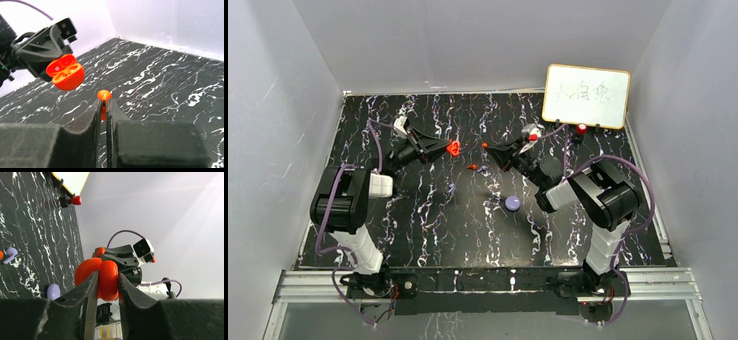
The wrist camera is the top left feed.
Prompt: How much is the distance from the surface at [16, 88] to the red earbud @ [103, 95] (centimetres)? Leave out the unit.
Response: 62.5

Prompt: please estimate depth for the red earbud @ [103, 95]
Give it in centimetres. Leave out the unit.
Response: 14.8

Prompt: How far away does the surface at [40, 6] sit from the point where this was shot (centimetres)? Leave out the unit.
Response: 57.3

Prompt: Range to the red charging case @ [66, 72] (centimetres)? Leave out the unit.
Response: 20.9

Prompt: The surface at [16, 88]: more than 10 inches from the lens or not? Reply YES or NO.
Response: YES

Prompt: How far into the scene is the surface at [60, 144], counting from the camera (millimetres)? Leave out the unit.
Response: 36

